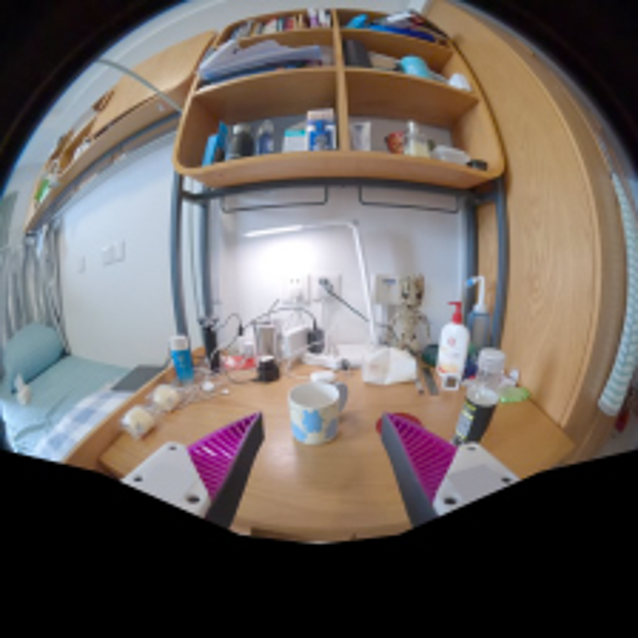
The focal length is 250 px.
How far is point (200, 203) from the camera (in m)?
0.67
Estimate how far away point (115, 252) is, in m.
0.77
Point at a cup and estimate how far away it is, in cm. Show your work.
Position in the image: (314, 408)
Endpoints: (291, 412), (340, 412)
Size in pixels = 340 - 291 = 49 px
Actual size ≈ 7.6 cm
Distance = focal length × actual size / size in pixels = 250 × 7.6 / 49 = 38.8 cm
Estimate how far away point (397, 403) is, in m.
0.50
